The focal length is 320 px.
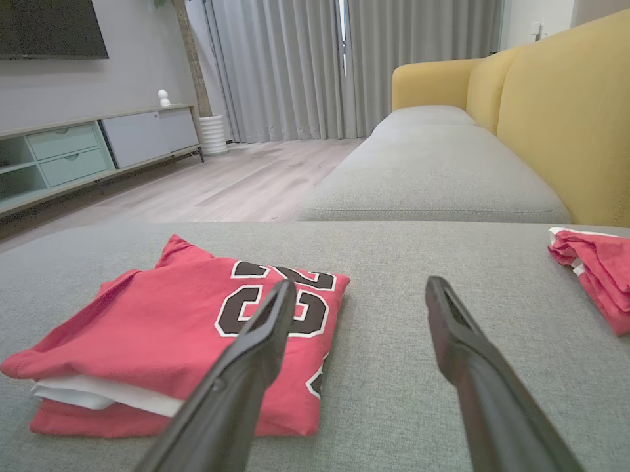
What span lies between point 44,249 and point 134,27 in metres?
3.020

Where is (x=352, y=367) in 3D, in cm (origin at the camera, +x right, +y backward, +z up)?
(2.5, -21.6, -9.1)

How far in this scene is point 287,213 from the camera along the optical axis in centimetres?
165.5

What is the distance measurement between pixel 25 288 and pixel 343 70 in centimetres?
360.0

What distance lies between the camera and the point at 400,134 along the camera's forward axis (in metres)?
1.238

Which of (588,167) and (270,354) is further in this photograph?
(588,167)

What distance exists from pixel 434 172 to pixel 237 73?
3.708 meters

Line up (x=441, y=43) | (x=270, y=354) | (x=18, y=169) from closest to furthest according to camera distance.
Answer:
(x=270, y=354) → (x=18, y=169) → (x=441, y=43)

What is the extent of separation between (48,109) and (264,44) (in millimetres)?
2190

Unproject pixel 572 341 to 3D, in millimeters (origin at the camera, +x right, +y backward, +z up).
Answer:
(185, -204, -76)

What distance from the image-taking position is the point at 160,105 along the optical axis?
3.070 m

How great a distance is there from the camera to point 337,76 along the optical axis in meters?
3.511

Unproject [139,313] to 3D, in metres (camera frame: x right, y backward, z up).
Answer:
(-0.134, -0.261, -0.060)

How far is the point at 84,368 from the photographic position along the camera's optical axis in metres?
0.205

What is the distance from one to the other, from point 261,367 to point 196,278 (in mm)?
203

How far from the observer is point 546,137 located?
0.758 metres

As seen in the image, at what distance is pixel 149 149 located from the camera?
2596 mm

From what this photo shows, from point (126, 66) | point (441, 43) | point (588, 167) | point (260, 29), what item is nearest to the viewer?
point (588, 167)

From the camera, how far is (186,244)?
1.072ft

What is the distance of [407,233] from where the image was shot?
16.09 inches

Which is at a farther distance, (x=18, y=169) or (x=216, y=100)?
(x=216, y=100)

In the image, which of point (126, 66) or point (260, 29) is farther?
point (260, 29)

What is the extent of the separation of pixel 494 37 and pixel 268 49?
224.8cm
